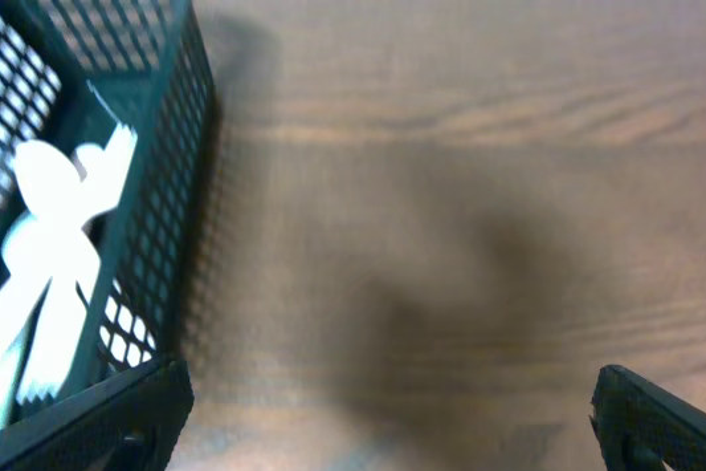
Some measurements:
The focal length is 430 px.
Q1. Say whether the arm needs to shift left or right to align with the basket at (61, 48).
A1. left

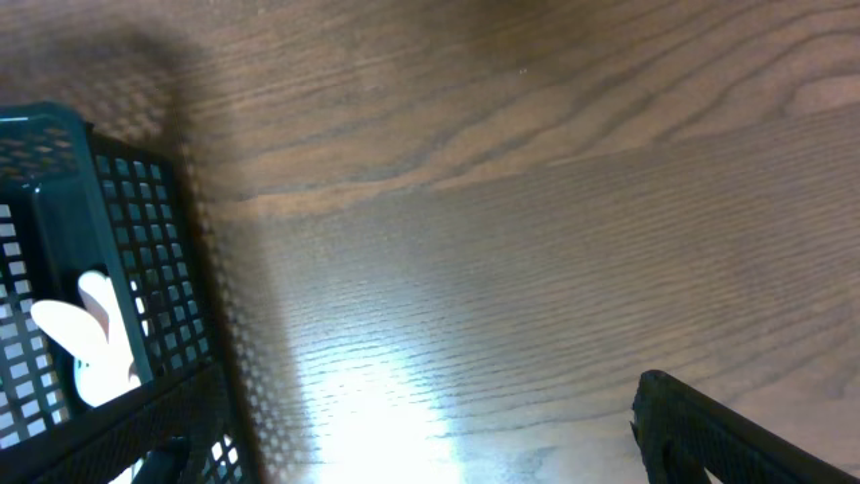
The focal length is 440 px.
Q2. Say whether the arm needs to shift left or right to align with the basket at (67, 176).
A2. left

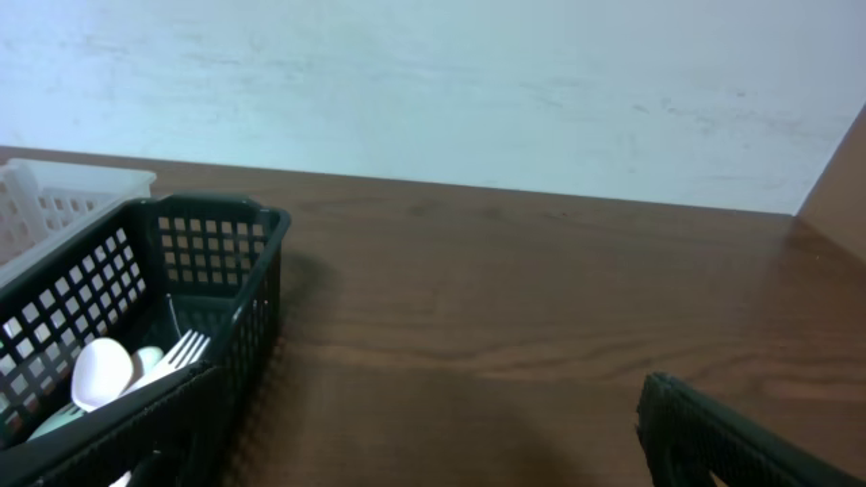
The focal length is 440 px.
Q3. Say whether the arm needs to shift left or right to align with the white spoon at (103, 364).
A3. left

